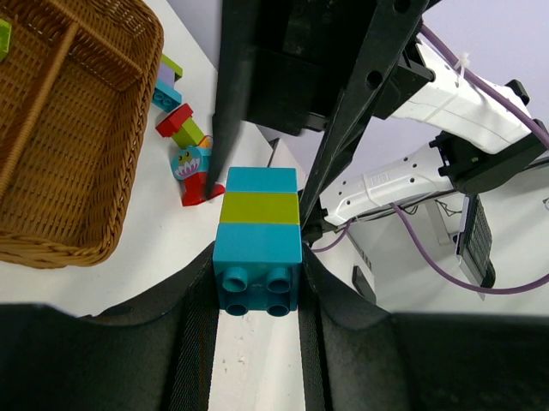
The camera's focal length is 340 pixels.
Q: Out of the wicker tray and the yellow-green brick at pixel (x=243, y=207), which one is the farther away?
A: The wicker tray.
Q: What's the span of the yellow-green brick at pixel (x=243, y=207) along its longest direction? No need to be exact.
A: 3 cm.
